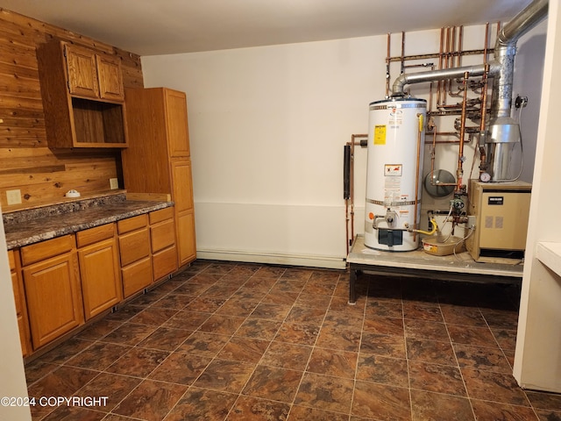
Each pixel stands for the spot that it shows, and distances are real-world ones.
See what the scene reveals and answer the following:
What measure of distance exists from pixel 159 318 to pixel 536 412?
261 centimetres

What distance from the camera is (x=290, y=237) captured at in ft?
13.7

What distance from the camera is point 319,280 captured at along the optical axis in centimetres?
378

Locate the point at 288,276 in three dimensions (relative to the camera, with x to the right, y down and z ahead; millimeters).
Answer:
(91, 725, 3906)

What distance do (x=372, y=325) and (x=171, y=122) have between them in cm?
277

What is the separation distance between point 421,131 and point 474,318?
1.59 m

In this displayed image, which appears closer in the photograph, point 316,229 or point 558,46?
point 558,46

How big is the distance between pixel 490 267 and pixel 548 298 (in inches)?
33.6

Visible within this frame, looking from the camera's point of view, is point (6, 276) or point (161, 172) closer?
point (6, 276)

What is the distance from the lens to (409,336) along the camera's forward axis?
2.63 m

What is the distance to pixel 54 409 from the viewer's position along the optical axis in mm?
1969

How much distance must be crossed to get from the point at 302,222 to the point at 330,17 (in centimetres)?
207

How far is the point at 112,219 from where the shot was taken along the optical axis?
2.97m

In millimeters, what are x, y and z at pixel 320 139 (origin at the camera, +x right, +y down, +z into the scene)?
(437, -773, 3908)

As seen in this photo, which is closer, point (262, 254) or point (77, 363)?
point (77, 363)

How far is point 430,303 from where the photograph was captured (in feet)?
10.4

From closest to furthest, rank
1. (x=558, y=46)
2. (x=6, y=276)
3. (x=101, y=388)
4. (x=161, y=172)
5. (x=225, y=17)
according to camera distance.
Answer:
(x=6, y=276) < (x=558, y=46) < (x=101, y=388) < (x=225, y=17) < (x=161, y=172)

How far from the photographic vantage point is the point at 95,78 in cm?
325

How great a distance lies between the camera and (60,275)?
251 centimetres

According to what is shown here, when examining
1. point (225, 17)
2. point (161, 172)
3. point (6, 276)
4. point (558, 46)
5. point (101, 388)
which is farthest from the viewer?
point (161, 172)

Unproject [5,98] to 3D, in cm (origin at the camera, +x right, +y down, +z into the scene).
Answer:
(-216, -88, 281)

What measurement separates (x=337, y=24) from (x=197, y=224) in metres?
2.74

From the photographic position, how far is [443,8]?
9.49ft
